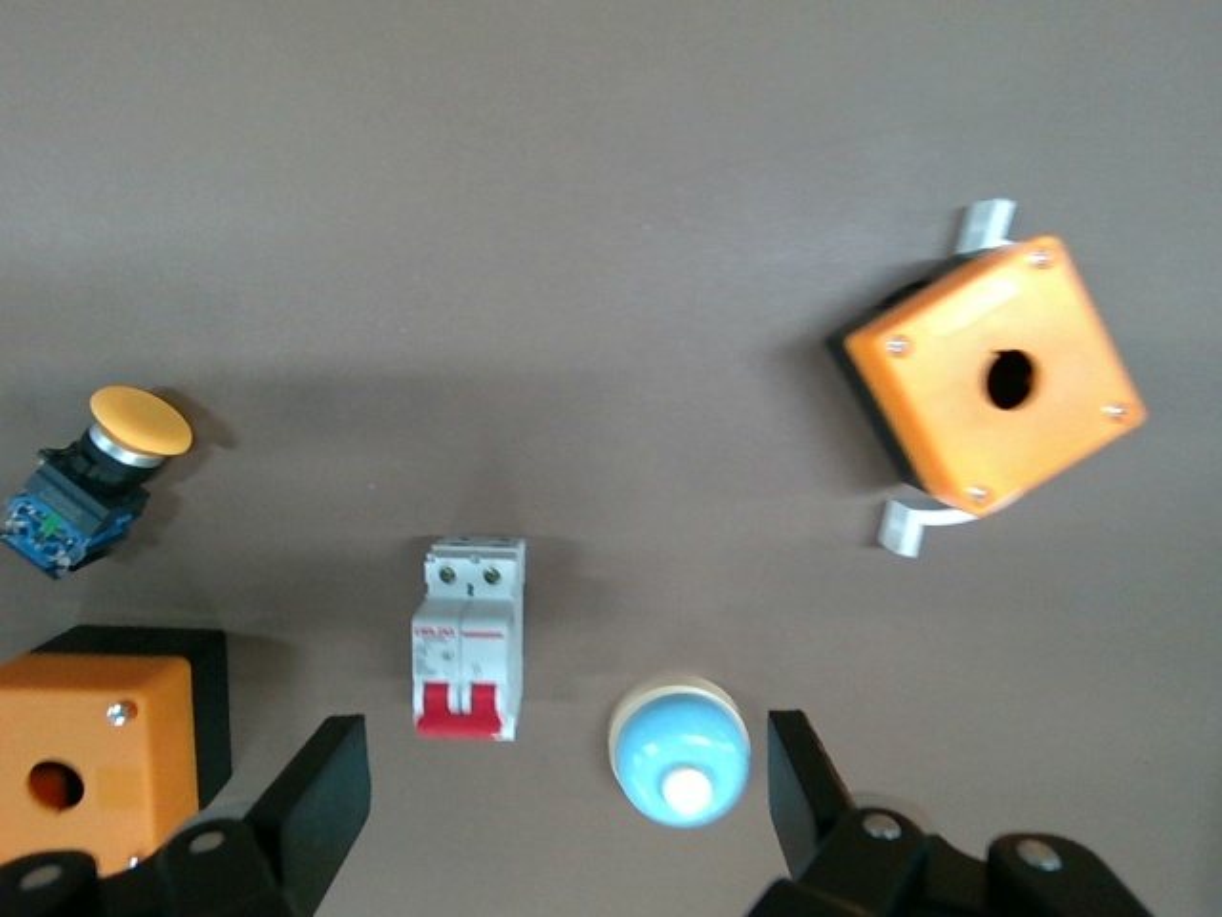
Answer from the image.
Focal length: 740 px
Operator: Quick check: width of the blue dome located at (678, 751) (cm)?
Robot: 6.3 cm
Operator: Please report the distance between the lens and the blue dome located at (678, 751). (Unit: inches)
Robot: 12.2 in
